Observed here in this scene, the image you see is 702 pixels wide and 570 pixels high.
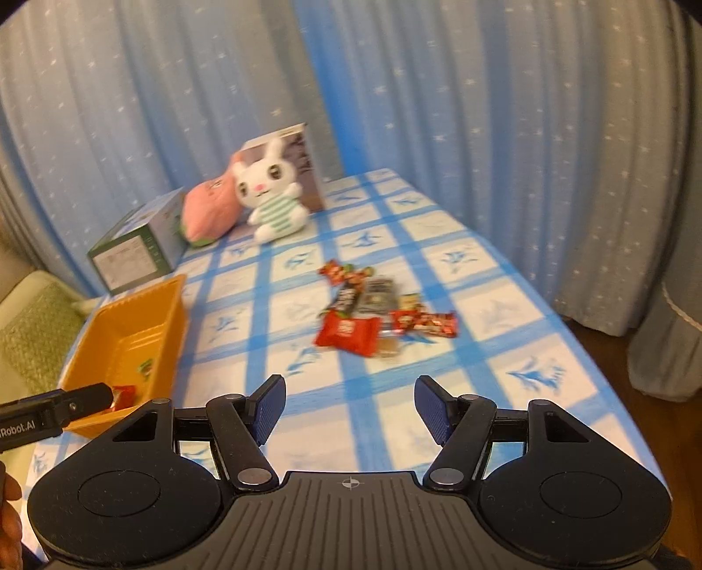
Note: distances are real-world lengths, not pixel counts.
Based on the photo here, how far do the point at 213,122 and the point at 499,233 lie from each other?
90.6 centimetres

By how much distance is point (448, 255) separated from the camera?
0.46m

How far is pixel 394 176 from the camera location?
76.7 cm

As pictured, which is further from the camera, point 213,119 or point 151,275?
point 213,119

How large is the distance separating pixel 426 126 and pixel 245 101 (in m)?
0.50

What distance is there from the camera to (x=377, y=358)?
1.161ft

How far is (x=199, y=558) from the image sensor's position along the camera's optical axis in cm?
3.3

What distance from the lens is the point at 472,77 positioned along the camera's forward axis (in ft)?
1.99

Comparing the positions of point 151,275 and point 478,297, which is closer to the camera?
point 478,297

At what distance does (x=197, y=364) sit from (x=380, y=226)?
37.7 centimetres

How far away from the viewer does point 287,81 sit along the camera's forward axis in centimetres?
65.5

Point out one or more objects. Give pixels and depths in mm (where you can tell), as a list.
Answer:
- large red packet [349,334]: 361 mm
- sofa [26,333]
- small carton [308,180]: 641 mm

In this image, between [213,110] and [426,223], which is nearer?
[426,223]

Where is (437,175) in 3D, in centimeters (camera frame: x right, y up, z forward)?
(23.7, 34.7, 82.1)

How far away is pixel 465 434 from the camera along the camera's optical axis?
74 mm

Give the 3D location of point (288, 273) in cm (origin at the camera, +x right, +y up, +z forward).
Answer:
(-9.7, 4.9, 52.0)

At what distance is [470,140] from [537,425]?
0.83m

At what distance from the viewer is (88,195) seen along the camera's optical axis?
91.9 cm
